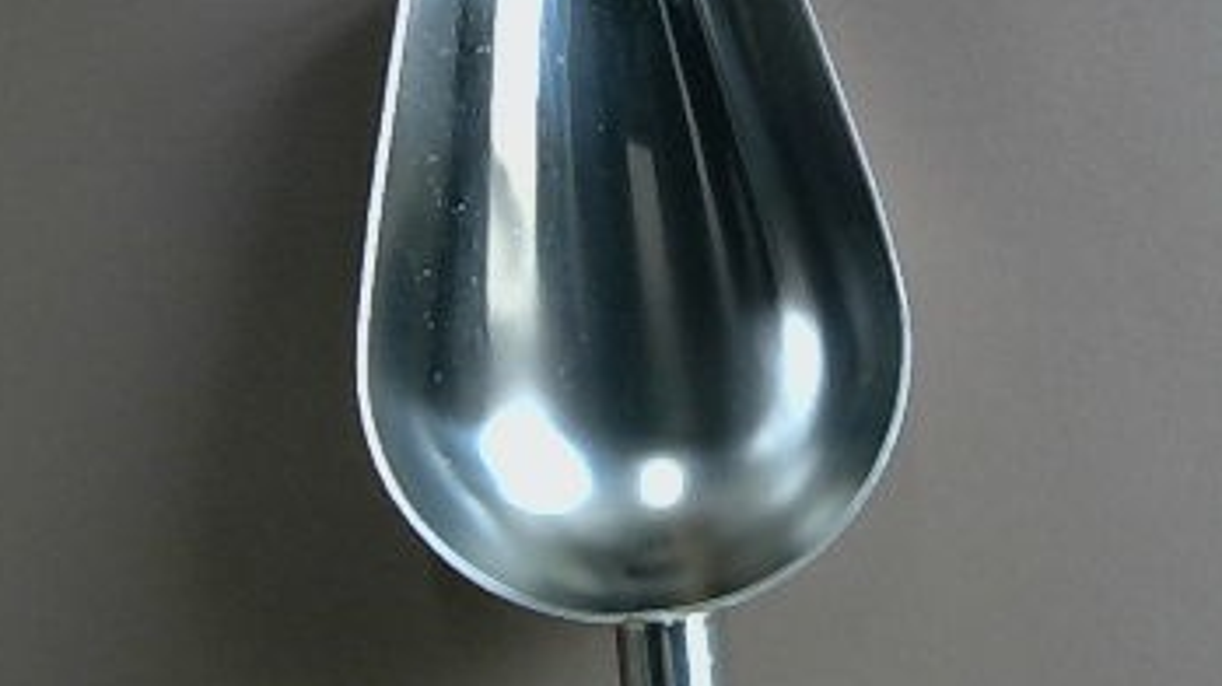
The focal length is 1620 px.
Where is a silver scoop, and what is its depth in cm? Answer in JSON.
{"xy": [632, 288], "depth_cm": 29.6}
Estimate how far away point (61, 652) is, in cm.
31.6
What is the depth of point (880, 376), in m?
0.288
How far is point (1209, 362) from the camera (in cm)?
32.6
